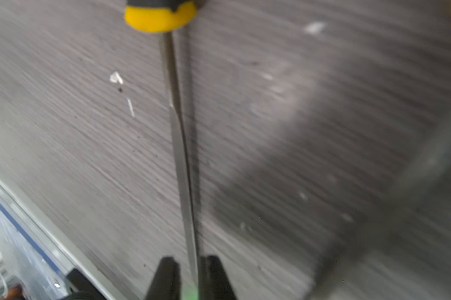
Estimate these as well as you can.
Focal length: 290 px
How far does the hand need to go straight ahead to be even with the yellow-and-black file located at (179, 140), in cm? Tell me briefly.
About 1.3 centimetres along the axis.
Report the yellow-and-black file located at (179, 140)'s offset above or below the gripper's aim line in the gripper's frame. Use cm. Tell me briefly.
4.1 centimetres up.
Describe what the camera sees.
A long, thin metal tool lies on a grey surface with a streaky, wood-like grain and a few pale specks. Dark gripper fingers show at the bottom edge, and something clear with a blue line is in the lower left corner. A blurry grey shape and a soft shadow are on the right.
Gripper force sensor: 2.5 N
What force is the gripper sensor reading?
The gripper force sensor reads 2.5 N.
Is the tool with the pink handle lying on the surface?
The tool's handle is yellow and black, not pink.
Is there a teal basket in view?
No, there isn't one.
